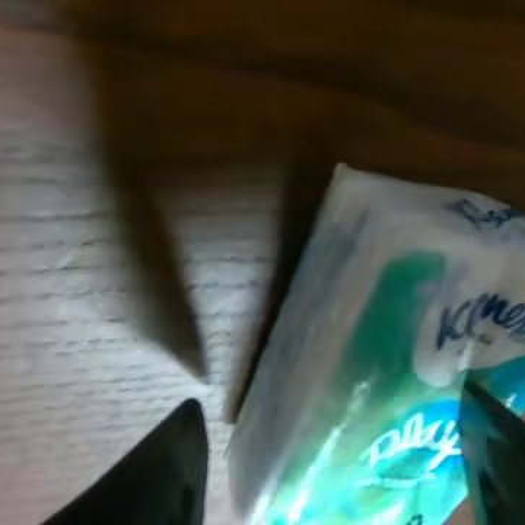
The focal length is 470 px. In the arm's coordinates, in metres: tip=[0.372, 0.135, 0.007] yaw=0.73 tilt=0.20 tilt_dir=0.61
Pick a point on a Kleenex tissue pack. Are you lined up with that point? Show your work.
Kleenex tissue pack: at (445, 286)
Spot straight below the gripper: (318, 434)
Gap right in the picture ≈ 0.018 m
Gap up in the picture ≈ 0.038 m
Picture right, in the arm's axes = (cos(yaw), sin(yaw)) = (cos(0.73), sin(0.73)) = (0.745, 0.667)
Picture up, in the arm's axes = (-sin(yaw), cos(yaw)) = (-0.667, 0.745)
Move = gap right × picture right + gap up × picture up = 0.018 × (0.745, 0.667) + 0.038 × (-0.667, 0.745) = (-0.012, 0.040) m
Target = tip + move = (0.372, 0.135) + (-0.012, 0.040) = (0.360, 0.175) m
Length of the move = √((-0.012)² + 0.040²) = 0.042 m
Lined up (within 0.02 m)? 0.042 ≥ 0.02, so no
